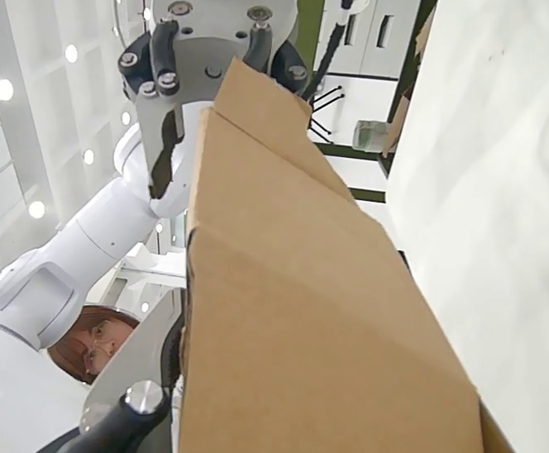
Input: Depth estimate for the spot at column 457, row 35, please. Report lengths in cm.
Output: 47.6cm.
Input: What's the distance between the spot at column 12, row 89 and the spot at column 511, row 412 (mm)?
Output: 5712mm.
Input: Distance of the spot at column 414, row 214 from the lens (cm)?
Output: 53.6cm.
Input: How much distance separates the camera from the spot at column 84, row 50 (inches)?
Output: 226.1in.
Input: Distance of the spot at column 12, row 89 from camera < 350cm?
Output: No.
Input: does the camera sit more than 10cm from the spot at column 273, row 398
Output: No.
